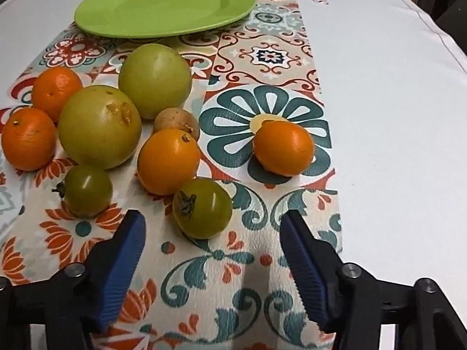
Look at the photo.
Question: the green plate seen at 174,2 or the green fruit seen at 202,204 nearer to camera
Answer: The green fruit.

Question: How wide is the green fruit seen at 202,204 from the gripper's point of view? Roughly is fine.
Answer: Approx. 0.03 m.

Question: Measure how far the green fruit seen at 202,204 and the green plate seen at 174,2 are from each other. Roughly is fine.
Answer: Approx. 0.29 m.

